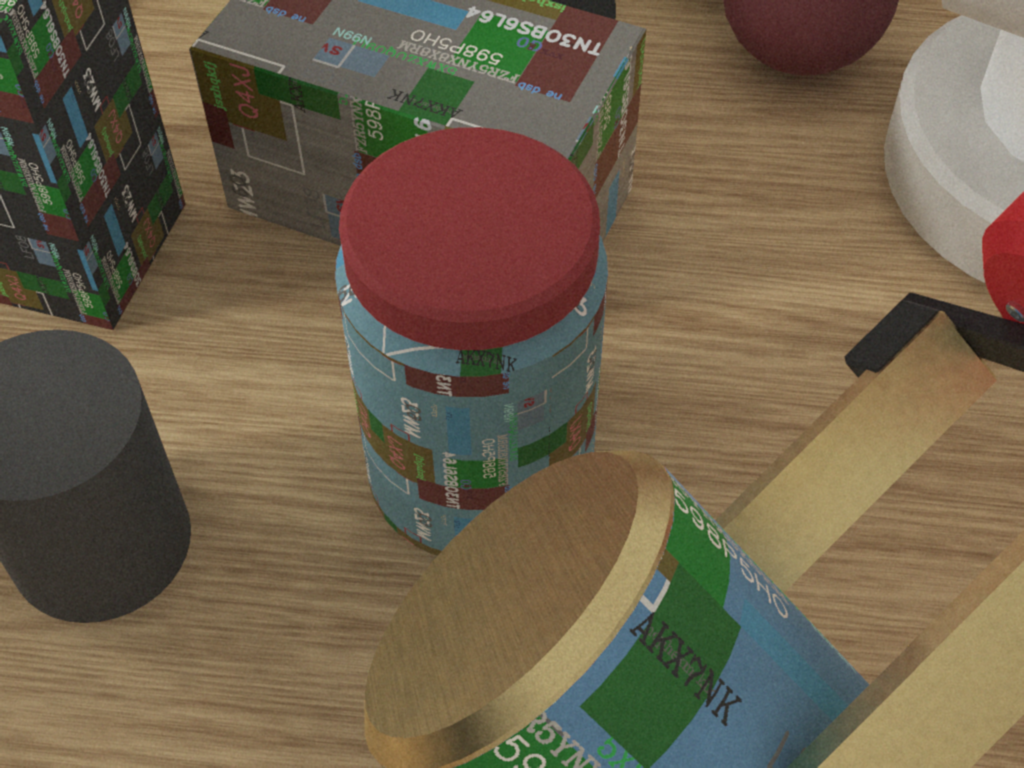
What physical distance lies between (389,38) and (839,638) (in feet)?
0.77

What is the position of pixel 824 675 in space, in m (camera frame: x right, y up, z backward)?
(0.056, -0.052, -0.254)

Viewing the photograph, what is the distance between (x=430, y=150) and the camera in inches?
14.37

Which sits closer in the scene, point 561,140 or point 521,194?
point 521,194

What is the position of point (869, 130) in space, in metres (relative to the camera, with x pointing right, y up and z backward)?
(0.136, 0.097, -0.540)

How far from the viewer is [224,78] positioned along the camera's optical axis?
46.0cm

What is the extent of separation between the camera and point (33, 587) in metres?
0.41

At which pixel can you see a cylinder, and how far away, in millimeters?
(83, 480), 367 millimeters

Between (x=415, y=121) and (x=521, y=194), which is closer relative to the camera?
(x=521, y=194)

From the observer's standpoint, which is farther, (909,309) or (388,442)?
(388,442)

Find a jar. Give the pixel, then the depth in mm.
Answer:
(469, 321), 335 mm

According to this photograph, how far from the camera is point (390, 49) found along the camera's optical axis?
454mm

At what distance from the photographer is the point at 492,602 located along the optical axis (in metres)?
0.25

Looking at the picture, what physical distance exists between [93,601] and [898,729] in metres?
0.26

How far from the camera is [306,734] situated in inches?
15.79

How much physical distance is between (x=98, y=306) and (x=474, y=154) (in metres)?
0.17

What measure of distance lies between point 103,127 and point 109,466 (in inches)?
5.06

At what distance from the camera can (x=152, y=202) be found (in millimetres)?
491

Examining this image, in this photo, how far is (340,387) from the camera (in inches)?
18.54
